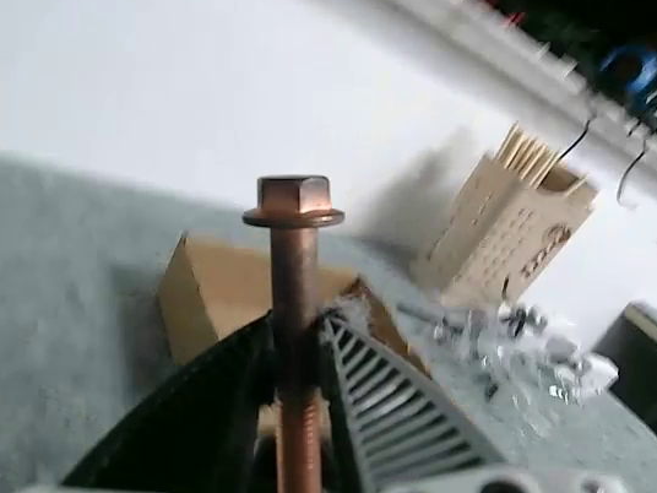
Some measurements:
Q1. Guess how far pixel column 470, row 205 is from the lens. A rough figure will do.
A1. 24 in

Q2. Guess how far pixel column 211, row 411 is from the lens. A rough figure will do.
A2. 4 in

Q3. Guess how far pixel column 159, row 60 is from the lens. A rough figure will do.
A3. 17 in

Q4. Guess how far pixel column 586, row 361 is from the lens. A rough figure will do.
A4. 24 in

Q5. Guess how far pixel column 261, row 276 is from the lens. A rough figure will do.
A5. 15 in

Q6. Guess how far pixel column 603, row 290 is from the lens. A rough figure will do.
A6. 41 in

